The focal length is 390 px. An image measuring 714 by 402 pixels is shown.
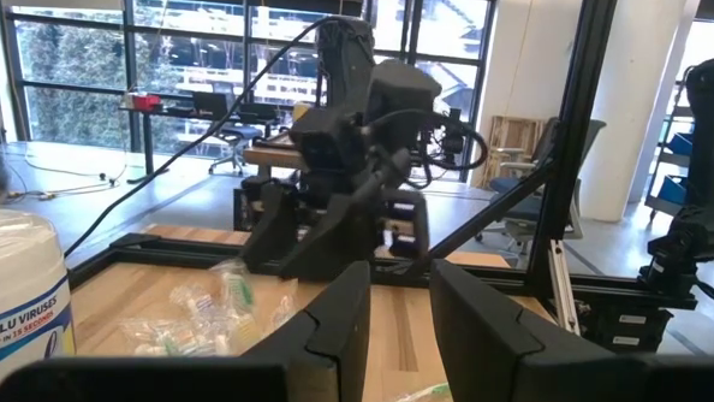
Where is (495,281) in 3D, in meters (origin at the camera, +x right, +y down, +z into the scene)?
(0.247, 0.142, 0.681)

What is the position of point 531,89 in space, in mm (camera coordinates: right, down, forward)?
(1806, -1147, 3959)

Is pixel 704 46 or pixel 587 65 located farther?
pixel 704 46

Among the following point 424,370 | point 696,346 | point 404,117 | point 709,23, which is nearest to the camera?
point 404,117

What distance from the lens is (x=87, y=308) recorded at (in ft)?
1.75

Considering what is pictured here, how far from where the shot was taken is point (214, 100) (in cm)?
402.1

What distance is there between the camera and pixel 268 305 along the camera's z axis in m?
0.58

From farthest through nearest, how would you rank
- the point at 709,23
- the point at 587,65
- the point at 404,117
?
the point at 709,23
the point at 587,65
the point at 404,117

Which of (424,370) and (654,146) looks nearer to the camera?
(424,370)

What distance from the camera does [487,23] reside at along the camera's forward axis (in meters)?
3.95

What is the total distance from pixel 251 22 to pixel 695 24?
4584 mm

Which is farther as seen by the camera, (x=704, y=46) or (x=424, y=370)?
(x=704, y=46)

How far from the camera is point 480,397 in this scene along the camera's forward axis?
7.1 cm

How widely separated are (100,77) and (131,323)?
5.05 m

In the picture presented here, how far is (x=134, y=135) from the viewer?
4.57 m

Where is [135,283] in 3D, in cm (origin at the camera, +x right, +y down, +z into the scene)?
(-34.3, 12.7, 60.7)

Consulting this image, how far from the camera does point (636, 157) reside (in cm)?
371.7

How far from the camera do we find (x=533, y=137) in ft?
13.18

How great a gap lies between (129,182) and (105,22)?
6.250 ft

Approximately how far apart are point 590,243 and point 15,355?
152.83 inches

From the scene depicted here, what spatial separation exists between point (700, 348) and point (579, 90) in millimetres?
2409

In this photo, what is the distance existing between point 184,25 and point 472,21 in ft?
10.21

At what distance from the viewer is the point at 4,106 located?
449.1 cm
